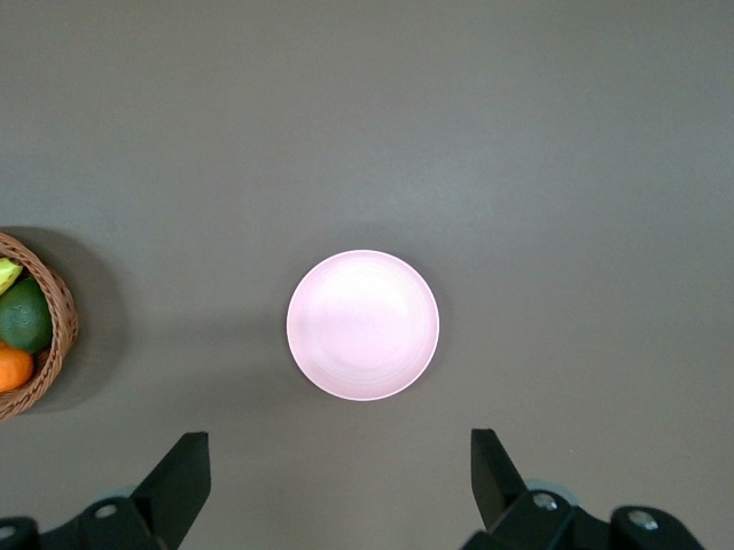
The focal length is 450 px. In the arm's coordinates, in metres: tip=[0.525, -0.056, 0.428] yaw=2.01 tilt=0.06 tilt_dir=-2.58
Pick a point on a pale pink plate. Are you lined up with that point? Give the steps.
Pale pink plate: at (364, 323)
Spot straight below the gripper: (360, 302)
Gap right in the image ≈ 0.003 m
Gap up in the image ≈ -0.028 m
Image right, in the arm's axes = (cos(yaw), sin(yaw)) = (cos(2.01), sin(2.01)) = (-0.425, 0.905)
Image up, in the arm's axes = (-sin(yaw), cos(yaw)) = (-0.905, -0.425)
Move = gap right × image right + gap up × image up = 0.003 × (-0.425, 0.905) + (-0.028) × (-0.905, -0.425) = (0.024, 0.015) m
New position = tip + move = (0.525, -0.056) + (0.024, 0.015) = (0.549, -0.041) m
Distance to move = √(0.024² + 0.015²) = 0.028 m
Lined up (within 0.02 m)? 0.028 ≥ 0.02, so no
